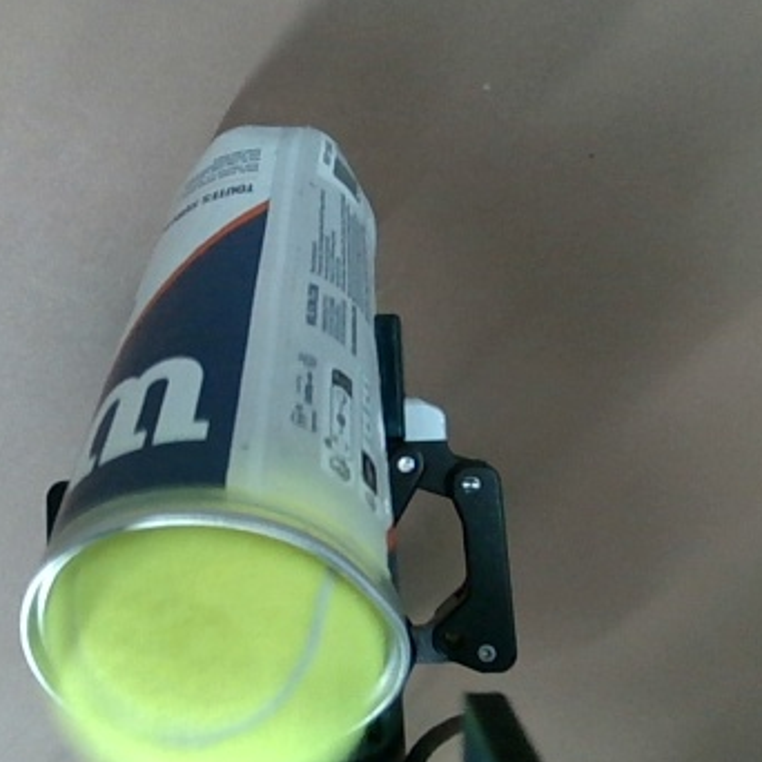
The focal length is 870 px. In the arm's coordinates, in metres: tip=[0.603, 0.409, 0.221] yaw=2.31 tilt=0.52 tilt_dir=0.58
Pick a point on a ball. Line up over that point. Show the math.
Ball: pixel (215, 676)
Where the gripper would land: (228, 692)
Offset right in the picture ~ -0.002 m
Offset up in the picture ~ 0.002 m
Picture right, in the arm's axes = (cos(yaw), sin(yaw)) = (cos(2.31), sin(2.31)) = (-0.674, 0.739)
Picture up, in the arm's axes = (-sin(yaw), cos(yaw)) = (-0.739, -0.674)
Move = offset right * picture right + offset up * picture up = -0.002 * (-0.674, 0.739) + 0.002 * (-0.739, -0.674) = (0.000, -0.003) m
Goal = tip + move = (0.603, 0.409) + (0.000, -0.003) = (0.603, 0.406) m
Length of the move = sqrt(0.000**2 + (-0.003)**2) = 0.003 m
Lined up before the move (within 0.02 m)? 0.003 < 0.02, so yes
